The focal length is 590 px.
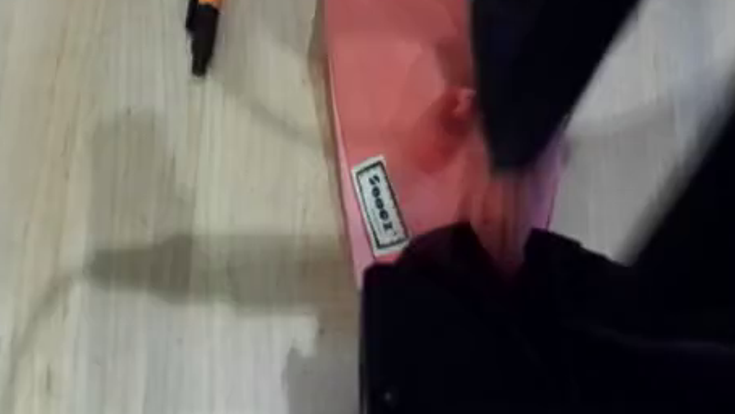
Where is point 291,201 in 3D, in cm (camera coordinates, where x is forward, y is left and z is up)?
(26.6, 3.5, 0.3)

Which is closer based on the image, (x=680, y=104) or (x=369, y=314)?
(x=369, y=314)

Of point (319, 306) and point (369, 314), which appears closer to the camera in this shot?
point (369, 314)

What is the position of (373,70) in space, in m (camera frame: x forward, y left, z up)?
(0.209, -0.002, 0.049)

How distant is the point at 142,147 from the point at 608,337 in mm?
209

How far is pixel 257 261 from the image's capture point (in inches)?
10.26

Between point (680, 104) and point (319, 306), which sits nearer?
point (319, 306)

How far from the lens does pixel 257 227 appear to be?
263 mm

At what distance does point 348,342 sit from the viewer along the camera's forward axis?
25.9 centimetres

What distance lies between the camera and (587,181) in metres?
0.28

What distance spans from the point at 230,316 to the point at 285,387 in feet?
0.13

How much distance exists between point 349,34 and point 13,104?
6.40 inches

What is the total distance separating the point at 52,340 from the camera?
0.811 ft

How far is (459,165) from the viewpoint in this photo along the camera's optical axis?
0.629 ft

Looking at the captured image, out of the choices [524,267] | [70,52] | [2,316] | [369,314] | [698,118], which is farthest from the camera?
[698,118]

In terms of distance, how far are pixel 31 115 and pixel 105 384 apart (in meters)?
0.12

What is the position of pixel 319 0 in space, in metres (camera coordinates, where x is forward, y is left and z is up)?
(0.284, 0.024, 0.100)

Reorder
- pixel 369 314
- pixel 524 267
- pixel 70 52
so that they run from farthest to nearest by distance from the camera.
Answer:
1. pixel 70 52
2. pixel 524 267
3. pixel 369 314

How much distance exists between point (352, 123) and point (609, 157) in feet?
0.47

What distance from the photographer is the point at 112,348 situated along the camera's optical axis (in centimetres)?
24.9

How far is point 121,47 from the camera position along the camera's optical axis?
0.887ft

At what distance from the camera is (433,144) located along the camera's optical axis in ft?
0.65

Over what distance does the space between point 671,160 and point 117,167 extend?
10.25 inches
